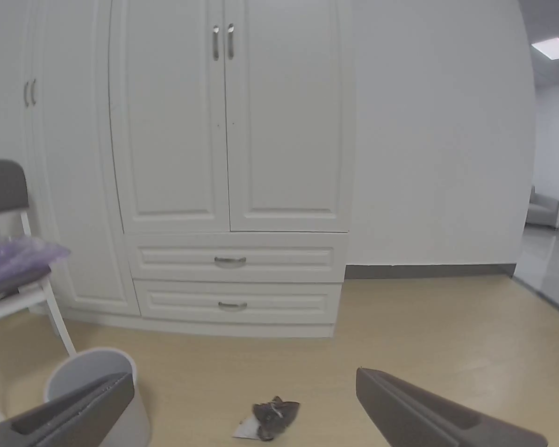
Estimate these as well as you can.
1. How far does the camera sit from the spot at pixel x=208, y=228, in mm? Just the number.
782
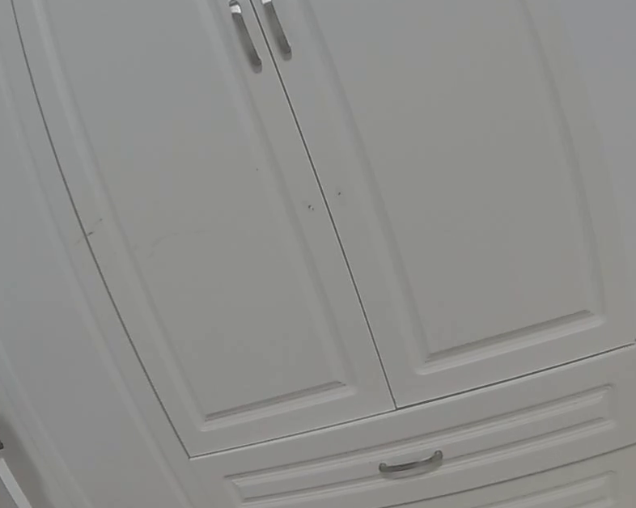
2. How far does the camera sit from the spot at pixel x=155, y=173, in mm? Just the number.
633
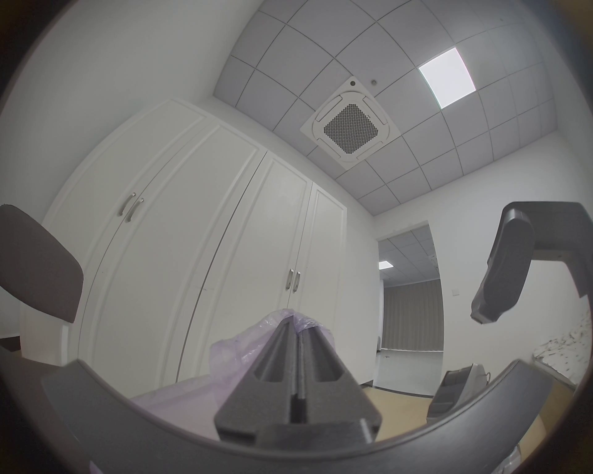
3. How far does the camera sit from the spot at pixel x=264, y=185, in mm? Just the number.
875
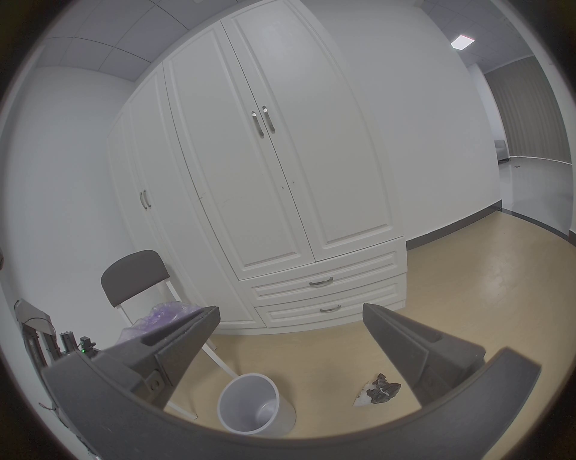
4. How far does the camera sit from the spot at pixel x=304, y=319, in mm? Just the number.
775
